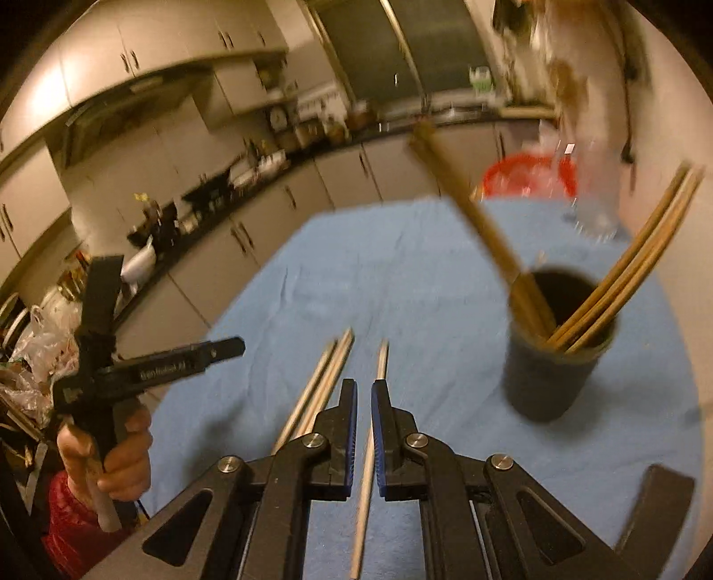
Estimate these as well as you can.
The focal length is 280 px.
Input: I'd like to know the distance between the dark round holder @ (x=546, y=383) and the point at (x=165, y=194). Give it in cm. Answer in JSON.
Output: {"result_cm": 177.4}
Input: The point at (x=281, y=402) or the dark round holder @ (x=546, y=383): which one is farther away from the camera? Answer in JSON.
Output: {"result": "point at (x=281, y=402)"}
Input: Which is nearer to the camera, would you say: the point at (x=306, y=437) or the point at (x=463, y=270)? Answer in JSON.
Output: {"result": "point at (x=306, y=437)"}
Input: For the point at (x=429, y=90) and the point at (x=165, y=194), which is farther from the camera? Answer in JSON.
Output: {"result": "point at (x=429, y=90)"}
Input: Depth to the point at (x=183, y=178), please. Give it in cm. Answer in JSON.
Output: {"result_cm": 125.0}
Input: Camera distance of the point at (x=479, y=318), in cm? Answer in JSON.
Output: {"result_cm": 27.5}
